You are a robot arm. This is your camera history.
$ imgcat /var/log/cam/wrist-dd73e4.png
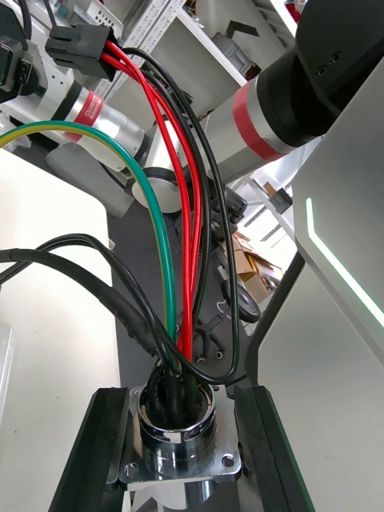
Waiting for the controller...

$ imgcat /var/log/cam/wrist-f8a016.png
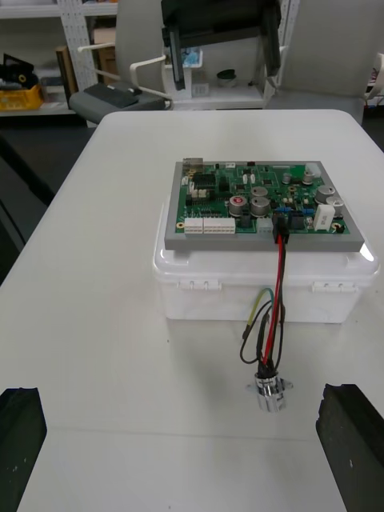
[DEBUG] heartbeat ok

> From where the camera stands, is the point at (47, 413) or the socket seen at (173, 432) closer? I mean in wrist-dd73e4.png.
That would be the socket seen at (173, 432).
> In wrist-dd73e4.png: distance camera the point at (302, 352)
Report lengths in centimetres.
Its depth is about 17.9 centimeters.
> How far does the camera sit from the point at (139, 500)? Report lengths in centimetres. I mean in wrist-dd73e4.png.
Its depth is about 42.2 centimeters.
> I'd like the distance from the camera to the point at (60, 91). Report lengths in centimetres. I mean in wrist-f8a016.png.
Maybe 249.3 centimeters.
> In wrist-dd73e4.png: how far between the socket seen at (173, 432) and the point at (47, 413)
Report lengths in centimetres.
My estimate is 44.4 centimeters.
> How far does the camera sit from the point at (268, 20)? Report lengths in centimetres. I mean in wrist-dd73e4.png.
It's about 245.9 centimeters away.
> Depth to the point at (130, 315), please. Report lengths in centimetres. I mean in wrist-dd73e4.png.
Estimated at 9.6 centimeters.
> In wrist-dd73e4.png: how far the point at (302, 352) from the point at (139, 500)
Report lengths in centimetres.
Approximately 39.2 centimeters.
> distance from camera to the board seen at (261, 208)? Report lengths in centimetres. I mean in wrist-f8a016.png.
Estimated at 31.8 centimeters.
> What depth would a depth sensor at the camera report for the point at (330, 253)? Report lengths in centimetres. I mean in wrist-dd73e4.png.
The depth is 15.6 centimeters.
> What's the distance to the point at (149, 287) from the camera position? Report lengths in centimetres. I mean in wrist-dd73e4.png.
214.5 centimeters, roughly.
